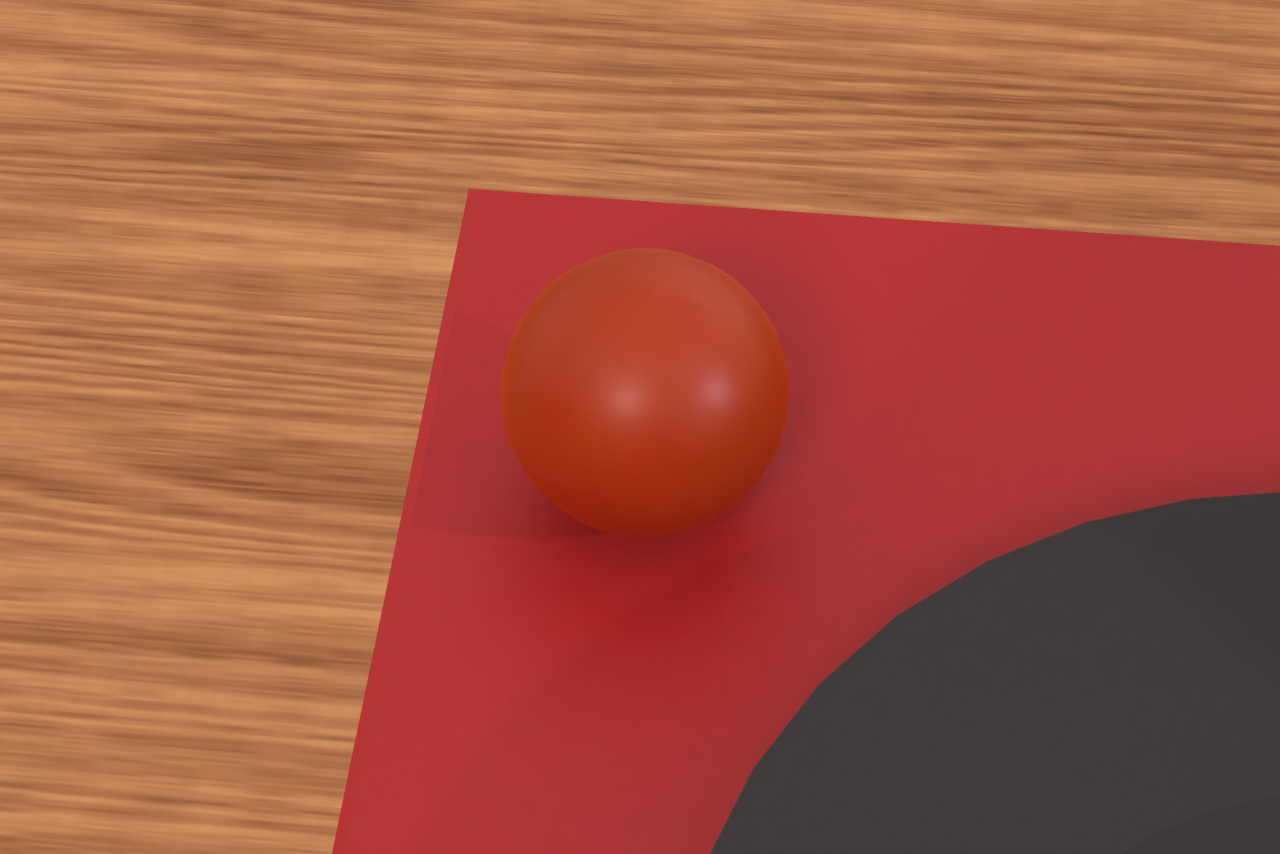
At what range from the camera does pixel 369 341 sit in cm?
137.4

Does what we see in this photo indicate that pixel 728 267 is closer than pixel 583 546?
No

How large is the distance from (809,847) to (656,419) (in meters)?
0.060

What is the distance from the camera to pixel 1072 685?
1.056ft

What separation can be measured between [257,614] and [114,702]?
0.275ft

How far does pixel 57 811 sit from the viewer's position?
1182 millimetres

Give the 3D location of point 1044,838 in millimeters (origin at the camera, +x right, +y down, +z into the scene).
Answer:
(51, 52, 314)

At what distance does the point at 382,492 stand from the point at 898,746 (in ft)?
3.305

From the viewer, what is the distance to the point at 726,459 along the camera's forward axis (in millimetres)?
331

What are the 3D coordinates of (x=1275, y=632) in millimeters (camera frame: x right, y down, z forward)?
(83, 27, 327)

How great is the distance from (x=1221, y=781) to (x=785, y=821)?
0.197 feet

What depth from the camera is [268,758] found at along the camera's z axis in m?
1.201

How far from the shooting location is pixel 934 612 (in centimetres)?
32.1

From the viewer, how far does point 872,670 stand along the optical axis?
316 mm

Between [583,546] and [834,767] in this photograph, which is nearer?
[834,767]

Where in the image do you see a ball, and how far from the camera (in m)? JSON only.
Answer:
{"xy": [645, 392], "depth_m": 0.325}

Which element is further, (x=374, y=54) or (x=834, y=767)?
(x=374, y=54)

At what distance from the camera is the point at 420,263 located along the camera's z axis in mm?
1412
